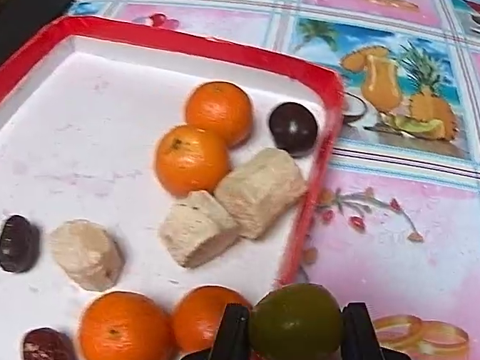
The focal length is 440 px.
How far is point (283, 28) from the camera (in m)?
0.32
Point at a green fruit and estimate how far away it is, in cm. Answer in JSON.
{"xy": [294, 323], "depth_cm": 11.1}
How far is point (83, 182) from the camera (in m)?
0.21
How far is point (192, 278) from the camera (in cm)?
19.3
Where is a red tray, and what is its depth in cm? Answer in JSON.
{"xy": [308, 199], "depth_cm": 20.2}
